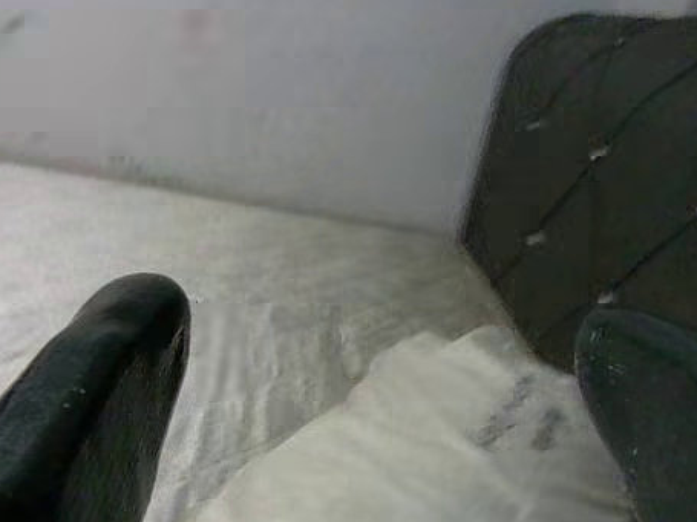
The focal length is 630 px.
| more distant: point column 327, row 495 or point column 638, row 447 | point column 327, row 495 |
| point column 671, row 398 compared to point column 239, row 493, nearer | point column 671, row 398 |
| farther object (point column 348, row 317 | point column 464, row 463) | point column 348, row 317 |
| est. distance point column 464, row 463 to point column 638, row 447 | 44.2 centimetres |
